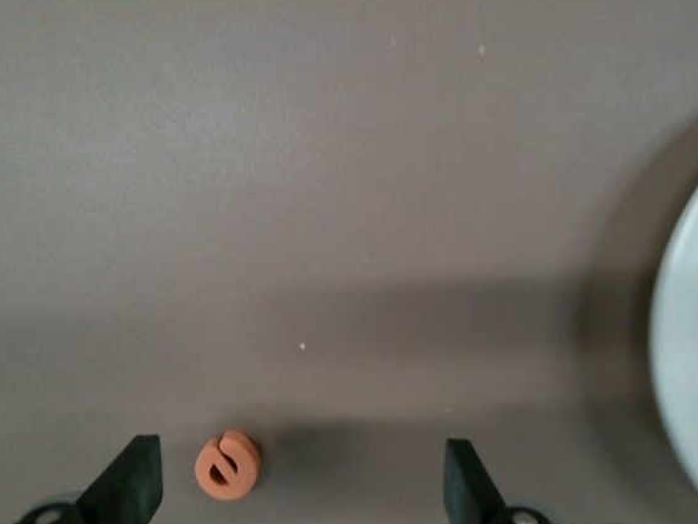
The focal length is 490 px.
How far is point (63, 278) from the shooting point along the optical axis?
0.641 feet

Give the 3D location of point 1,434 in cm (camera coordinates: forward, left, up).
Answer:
(20.1, 15.0, -7.4)

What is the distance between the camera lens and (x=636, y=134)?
0.617 feet

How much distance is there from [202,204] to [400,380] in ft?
0.351

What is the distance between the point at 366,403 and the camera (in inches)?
7.81

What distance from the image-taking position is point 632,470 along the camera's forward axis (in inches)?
7.80

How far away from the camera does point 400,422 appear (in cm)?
19.9

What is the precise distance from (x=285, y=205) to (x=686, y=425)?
0.171 meters

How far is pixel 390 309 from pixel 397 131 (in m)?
0.070

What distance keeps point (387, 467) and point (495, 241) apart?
10.3cm

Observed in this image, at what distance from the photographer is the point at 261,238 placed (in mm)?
193

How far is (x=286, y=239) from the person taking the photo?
19.3 cm

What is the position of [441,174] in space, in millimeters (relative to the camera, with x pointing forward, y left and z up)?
(190, -36, 34)

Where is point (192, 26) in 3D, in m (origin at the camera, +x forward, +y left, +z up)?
(0.187, 0.060, 0.091)

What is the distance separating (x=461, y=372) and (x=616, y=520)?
0.301 feet

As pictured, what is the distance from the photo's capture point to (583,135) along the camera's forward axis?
0.618 ft

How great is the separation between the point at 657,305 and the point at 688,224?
29mm

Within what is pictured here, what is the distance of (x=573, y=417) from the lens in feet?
0.647
